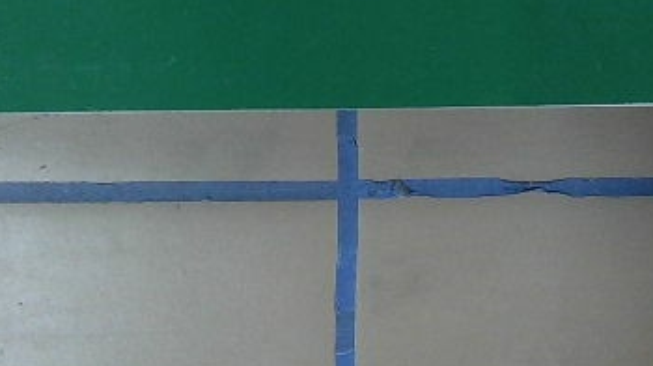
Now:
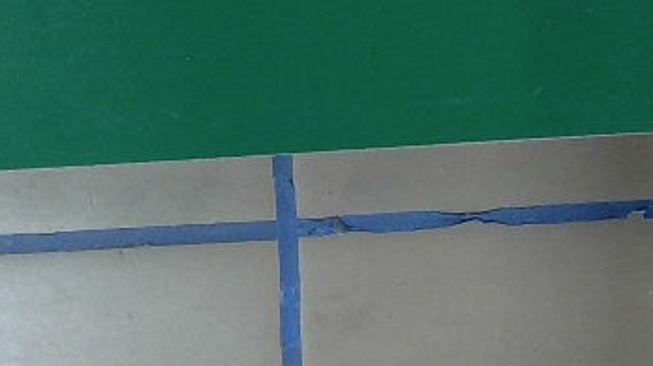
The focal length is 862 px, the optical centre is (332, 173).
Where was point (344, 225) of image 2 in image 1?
[405, 188]
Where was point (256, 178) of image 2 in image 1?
[319, 136]
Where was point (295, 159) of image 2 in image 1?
[359, 118]
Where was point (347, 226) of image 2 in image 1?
[409, 190]
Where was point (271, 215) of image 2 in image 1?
[332, 175]
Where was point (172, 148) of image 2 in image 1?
[250, 96]
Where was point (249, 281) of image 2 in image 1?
[306, 241]
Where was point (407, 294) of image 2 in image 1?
[465, 261]
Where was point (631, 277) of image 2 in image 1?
out of view
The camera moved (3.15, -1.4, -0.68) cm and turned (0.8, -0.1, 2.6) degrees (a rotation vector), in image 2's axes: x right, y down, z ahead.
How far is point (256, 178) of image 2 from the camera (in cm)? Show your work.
Match in image 1: (319, 136)
Lens distortion: small
With the camera's turn undone = (319, 136) rotated by (-0.8, 0.1, -2.6) degrees = (319, 149)
Shift in x = 319 - 256 = 63 px
Pixels from centre = 319 - 332 = -13 px
Depth = (focal length * move right - pixels from centre * move ahead) / shift = (862 * 3.15 - (-13) * (-0.68)) / 63 = (2715.3 - 8.84) / 63 = 2706.46 / 63 = 43.0 cm
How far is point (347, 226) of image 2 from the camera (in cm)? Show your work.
Match in image 1: (409, 190)
Lens distortion: small
With the camera's turn undone = (409, 190) rotated by (-0.8, 0.1, -2.6) degrees = (412, 198)
Shift in x = 412 - 347 = 65 px
Pixels from centre = 412 - 332 = 80 px
Depth = (focal length * move right - pixels from centre * move ahead) / shift = (862 * 3.15 - 80 * (-0.68)) / 65 = (2715.3 - (-54.4)) / 65 = 2769.7 / 65 = 42.6 cm
